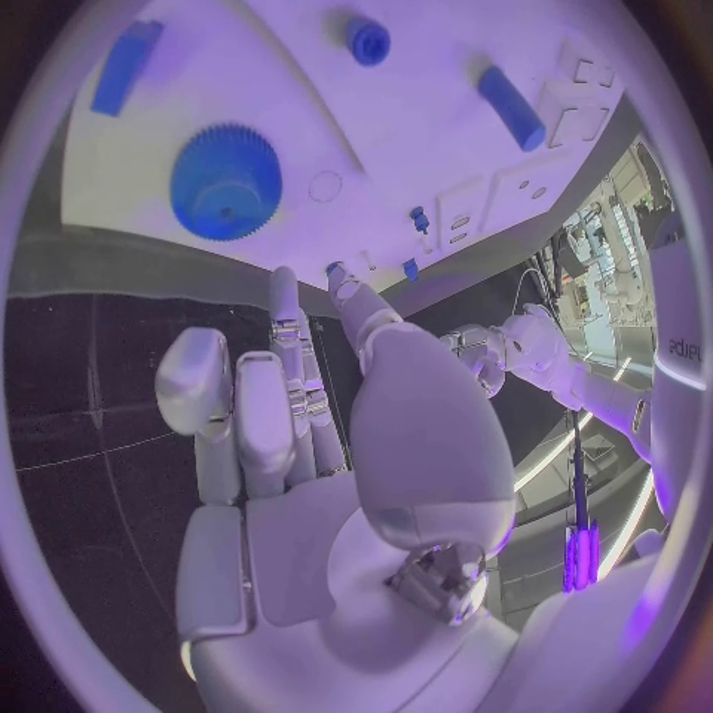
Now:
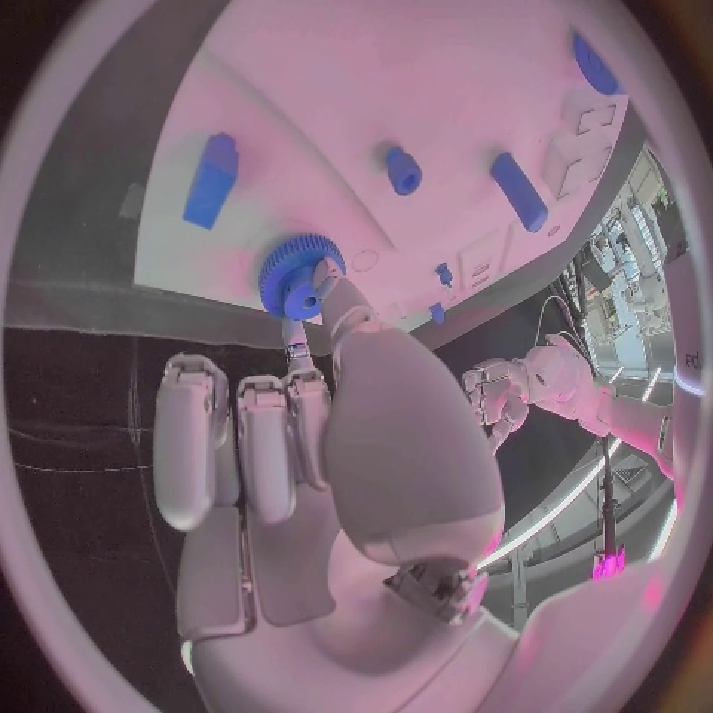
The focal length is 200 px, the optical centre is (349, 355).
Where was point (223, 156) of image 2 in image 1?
moved
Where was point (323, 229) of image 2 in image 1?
[270, 135]
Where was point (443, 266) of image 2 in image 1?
[419, 210]
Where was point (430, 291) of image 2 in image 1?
[404, 242]
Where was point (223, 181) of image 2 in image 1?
moved
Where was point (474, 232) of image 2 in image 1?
[456, 171]
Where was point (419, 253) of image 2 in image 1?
[392, 185]
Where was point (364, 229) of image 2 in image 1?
[323, 140]
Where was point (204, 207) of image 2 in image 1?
moved
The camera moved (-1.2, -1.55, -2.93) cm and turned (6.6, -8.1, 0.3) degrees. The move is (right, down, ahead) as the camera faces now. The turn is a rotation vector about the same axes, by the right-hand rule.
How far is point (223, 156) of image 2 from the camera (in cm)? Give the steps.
Match in image 1: it moved, so can't triangulate
Depth: about 4.7 cm
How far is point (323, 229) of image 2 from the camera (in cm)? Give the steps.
Match in image 1: (270, 135)
Lens distortion: too large to triangulate
Depth: about 11.6 cm
